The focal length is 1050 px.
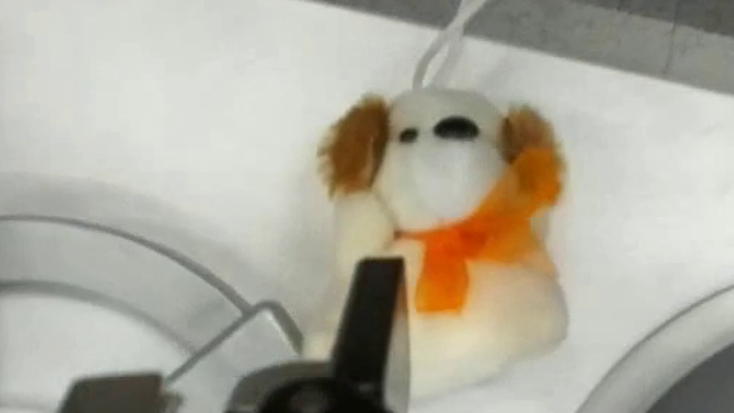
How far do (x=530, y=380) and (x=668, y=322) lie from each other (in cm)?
3.5

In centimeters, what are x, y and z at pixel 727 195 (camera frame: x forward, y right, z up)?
(24.3, 8.6, 0.3)

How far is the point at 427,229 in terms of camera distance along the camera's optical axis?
0.682ft

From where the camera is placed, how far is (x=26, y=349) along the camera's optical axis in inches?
9.15

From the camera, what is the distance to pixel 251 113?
248 millimetres

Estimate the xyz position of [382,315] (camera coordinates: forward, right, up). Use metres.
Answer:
(0.137, 0.002, -0.014)

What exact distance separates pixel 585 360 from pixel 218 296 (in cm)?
8.2

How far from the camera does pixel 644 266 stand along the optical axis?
0.787ft

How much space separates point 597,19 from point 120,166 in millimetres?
594

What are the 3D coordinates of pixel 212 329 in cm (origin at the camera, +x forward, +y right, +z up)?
(22.4, -3.1, -2.5)

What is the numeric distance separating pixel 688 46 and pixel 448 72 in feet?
1.890

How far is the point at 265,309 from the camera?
21.0 cm

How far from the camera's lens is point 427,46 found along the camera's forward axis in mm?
250

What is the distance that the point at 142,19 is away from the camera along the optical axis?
0.253m

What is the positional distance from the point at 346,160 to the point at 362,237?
0.016m

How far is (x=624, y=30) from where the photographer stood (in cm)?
77.5

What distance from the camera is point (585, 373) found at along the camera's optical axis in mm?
235
